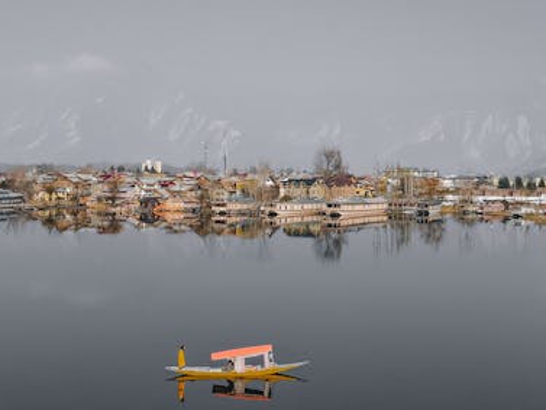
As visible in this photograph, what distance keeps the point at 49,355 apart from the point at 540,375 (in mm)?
22065

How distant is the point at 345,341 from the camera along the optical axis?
121 ft

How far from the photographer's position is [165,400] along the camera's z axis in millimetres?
27008

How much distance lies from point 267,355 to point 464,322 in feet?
54.0

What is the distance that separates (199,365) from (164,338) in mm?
5706

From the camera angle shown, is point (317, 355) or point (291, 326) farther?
point (291, 326)

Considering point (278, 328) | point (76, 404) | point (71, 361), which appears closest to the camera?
point (76, 404)

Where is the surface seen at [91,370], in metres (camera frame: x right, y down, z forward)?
(-7.75, 7.09, 31.09)

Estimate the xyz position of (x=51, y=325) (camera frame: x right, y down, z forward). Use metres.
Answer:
(-12.48, 6.79, 40.86)

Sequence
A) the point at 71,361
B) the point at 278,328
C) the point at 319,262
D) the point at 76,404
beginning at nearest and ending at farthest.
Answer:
the point at 76,404 → the point at 71,361 → the point at 278,328 → the point at 319,262

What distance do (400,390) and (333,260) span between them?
43610mm

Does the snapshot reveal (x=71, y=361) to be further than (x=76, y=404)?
Yes

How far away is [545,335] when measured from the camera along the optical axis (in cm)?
3847

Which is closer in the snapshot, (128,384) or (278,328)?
(128,384)

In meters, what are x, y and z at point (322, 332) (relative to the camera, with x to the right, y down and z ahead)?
(2.69, 6.92, 38.88)

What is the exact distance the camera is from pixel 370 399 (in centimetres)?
2705

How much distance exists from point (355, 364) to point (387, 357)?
2.07 metres

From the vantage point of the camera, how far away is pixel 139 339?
3685 centimetres

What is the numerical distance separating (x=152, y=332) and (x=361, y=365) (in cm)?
1235

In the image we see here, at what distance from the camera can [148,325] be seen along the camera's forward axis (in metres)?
40.6

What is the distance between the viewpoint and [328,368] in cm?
3137

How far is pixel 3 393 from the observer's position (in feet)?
92.0

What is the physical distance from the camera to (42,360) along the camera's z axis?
32.9 metres
